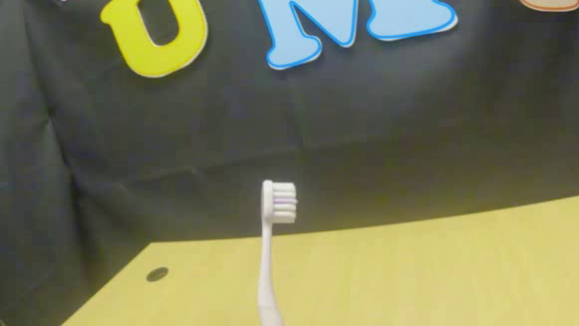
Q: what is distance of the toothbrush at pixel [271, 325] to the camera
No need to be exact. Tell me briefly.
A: From where the picture was taken, the toothbrush at pixel [271, 325] is about 13 cm away.
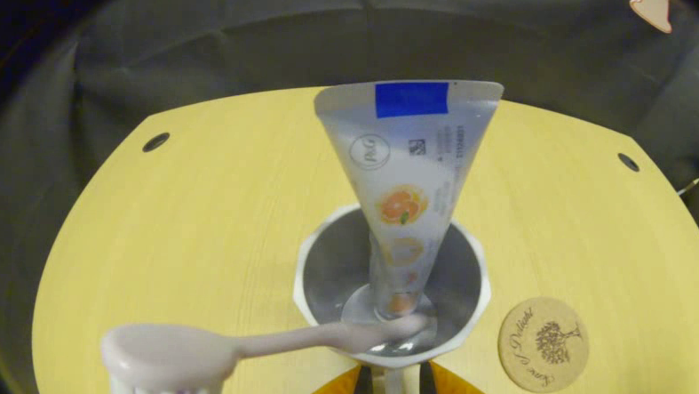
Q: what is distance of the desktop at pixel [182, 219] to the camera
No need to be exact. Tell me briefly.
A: From where the picture was taken, the desktop at pixel [182, 219] is about 29 cm away.
